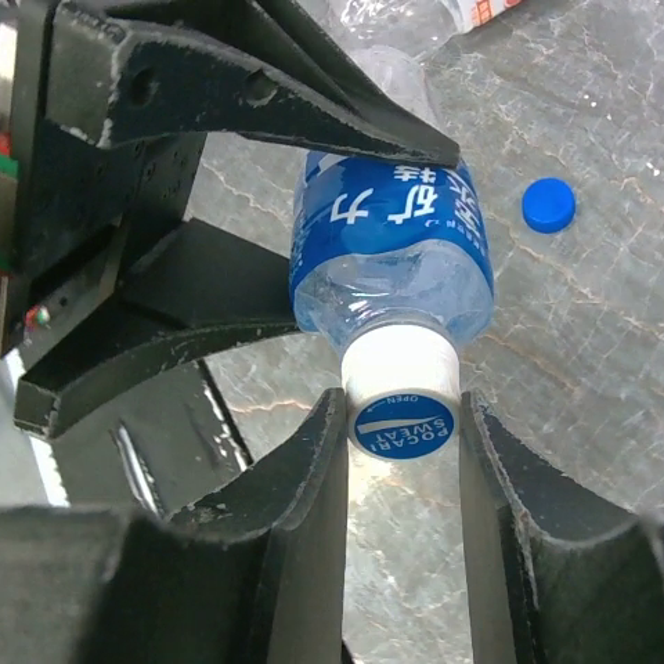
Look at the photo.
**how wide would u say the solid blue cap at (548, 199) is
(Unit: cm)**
2.9 cm.

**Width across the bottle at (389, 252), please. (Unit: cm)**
5.9 cm.

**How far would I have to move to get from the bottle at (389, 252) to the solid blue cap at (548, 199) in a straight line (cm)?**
19.9 cm.

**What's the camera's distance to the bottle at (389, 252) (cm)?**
16.4 cm.

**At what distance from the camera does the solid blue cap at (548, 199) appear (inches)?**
13.3 in.

